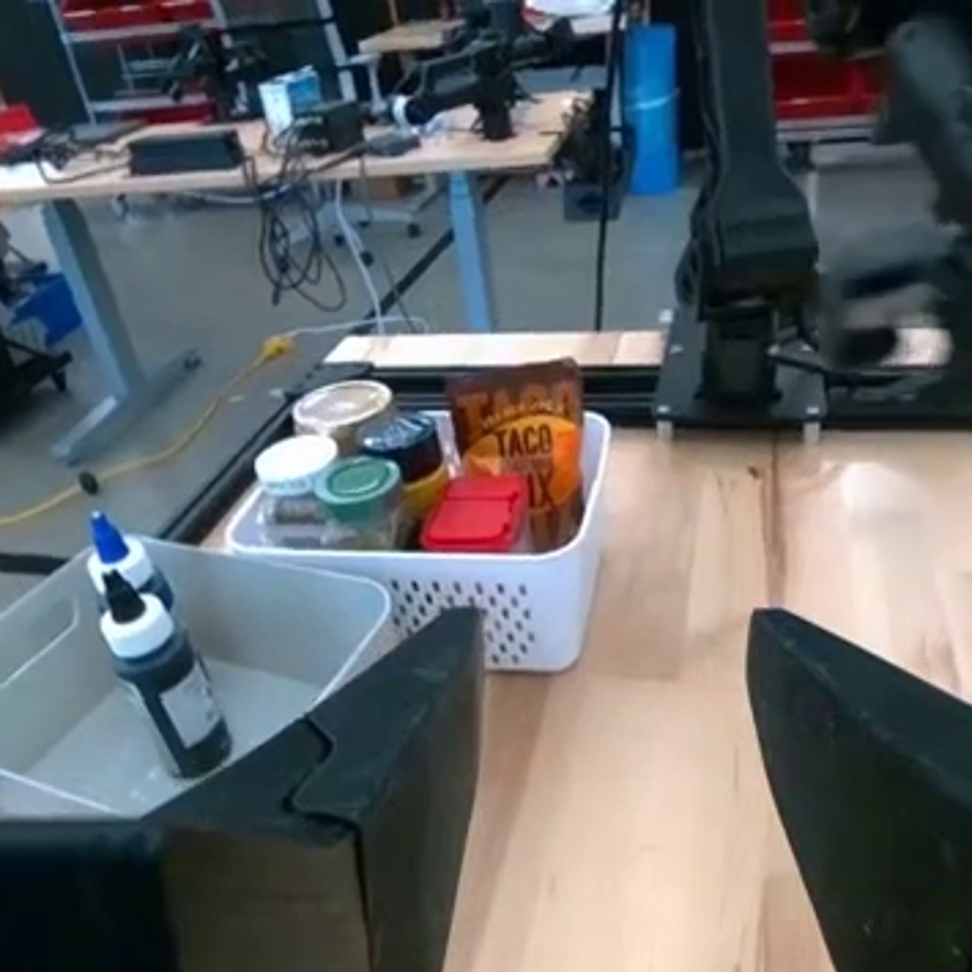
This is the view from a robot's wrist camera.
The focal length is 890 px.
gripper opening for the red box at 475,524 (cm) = 5.0
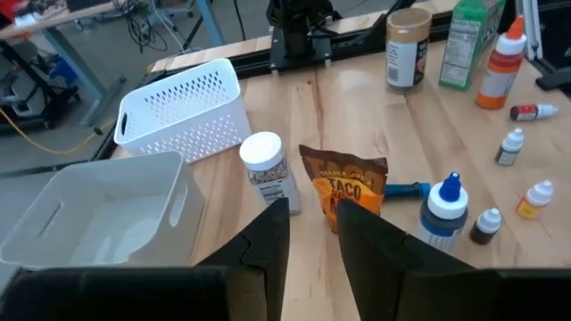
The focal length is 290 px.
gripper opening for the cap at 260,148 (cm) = 4.5
